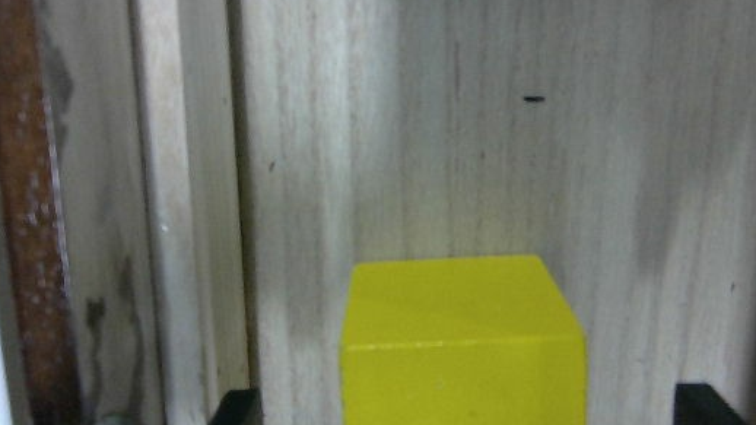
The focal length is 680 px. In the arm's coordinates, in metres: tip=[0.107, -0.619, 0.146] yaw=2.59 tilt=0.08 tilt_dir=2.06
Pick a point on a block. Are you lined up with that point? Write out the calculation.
Block: pixel (464, 383)
Where the gripper would land: (463, 401)
Error right in the image ~ -0.002 m
Error up in the image ~ 0.017 m
Image right, in the arm's axes = (cos(yaw), sin(yaw)) = (cos(2.59), sin(2.59)) = (-0.852, 0.524)
Image up, in the arm's axes = (-sin(yaw), cos(yaw)) = (-0.524, -0.852)
Move = error right * image right + error up * image up = -0.002 * (-0.852, 0.524) + 0.017 * (-0.524, -0.852) = (-0.007, -0.016) m
Target = tip + move = (0.107, -0.619) + (-0.007, -0.016) = (0.100, -0.635) m
Length of the move = sqrt((-0.007)**2 + (-0.016)**2) = 0.017 m
Lined up (within 0.02 m)? 0.017 < 0.02, so yes
